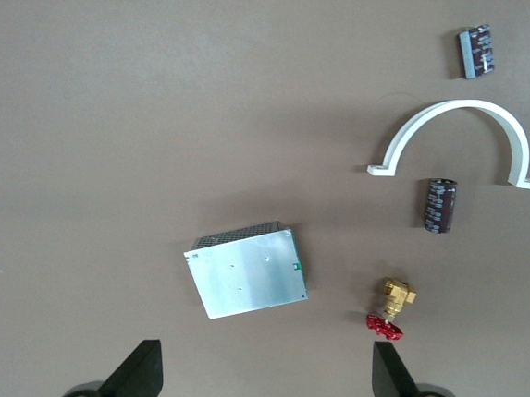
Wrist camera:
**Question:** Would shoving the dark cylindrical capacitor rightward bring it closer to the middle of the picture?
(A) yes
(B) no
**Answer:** B

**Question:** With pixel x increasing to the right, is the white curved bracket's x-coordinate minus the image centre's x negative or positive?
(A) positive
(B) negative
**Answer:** A

